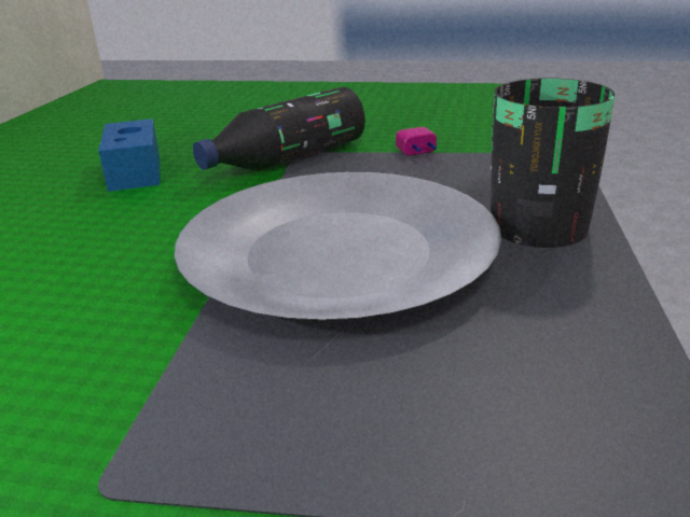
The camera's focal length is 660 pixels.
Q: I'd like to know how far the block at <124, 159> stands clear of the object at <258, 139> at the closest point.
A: ~0.04 m
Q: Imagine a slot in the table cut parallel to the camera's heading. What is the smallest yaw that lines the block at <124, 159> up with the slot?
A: ~13°
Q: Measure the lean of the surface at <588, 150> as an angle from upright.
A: ~1°
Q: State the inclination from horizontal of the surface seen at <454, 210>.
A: ~21°
